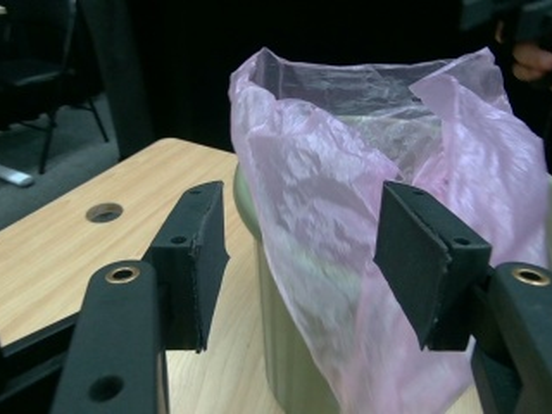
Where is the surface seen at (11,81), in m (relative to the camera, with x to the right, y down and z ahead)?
(-1.197, -0.566, 1.669)

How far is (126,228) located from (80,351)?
0.476 m

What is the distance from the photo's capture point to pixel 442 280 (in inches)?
3.00

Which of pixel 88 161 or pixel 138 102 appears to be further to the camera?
pixel 88 161

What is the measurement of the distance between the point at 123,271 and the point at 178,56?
5.086ft

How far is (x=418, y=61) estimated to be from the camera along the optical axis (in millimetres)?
1060

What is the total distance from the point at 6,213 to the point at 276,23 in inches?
53.48

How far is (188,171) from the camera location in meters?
0.630

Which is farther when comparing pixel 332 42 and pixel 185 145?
pixel 332 42

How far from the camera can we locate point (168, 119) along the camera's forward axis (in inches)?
65.06

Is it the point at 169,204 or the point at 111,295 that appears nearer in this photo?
the point at 111,295

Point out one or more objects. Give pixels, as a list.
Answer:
- bag (338, 233)

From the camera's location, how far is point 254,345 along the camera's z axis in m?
0.361

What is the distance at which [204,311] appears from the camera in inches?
3.36

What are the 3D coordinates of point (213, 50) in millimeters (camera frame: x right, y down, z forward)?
(-230, -570, 1361)

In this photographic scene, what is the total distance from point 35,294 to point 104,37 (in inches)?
51.65

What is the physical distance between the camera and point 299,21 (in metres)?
1.156

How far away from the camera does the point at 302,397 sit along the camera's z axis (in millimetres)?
268
